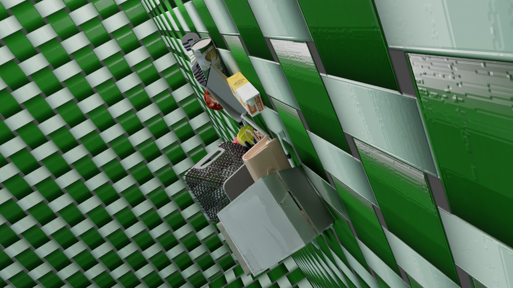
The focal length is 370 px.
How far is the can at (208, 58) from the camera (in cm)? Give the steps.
Opposite edges: (207, 37), (223, 73)
Actual size ≈ 12.2 cm
Size in pixels = √((223 - 207)² + (73 - 37)²) = 39 px
Depth = focal length × actual size / size in pixels = 370 × 12.2 / 39 = 115.7 cm
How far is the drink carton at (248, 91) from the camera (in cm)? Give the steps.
Opposite edges: (232, 75), (261, 111)
Actual size ≈ 12.1 cm
Size in pixels = √((261 - 232)² + (111 - 75)²) = 46 px
Depth = focal length × actual size / size in pixels = 370 × 12.1 / 46 = 97.3 cm
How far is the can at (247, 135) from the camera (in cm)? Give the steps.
Opposite edges: (246, 125), (246, 146)
Actual size ≈ 7.4 cm
Size in pixels = 146 - 125 = 21 px
Depth = focal length × actual size / size in pixels = 370 × 7.4 / 21 = 130.4 cm
